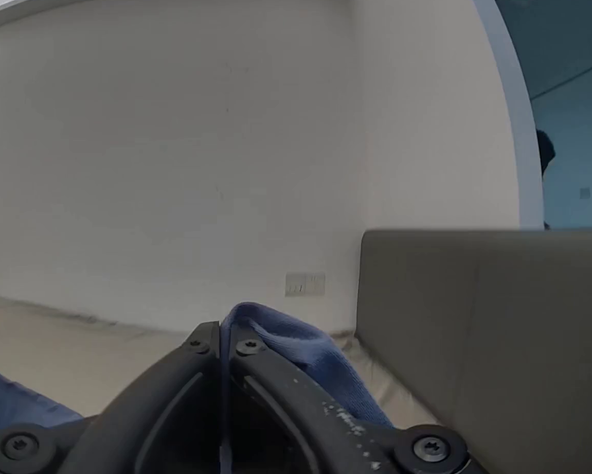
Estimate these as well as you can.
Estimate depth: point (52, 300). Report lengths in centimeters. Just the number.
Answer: 109.6
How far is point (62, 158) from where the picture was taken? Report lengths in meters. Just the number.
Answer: 1.072
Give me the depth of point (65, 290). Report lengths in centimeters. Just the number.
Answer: 110.8
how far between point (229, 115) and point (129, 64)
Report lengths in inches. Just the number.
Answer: 24.0
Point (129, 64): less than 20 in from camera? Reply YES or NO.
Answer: NO
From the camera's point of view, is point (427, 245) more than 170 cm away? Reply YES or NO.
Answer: NO
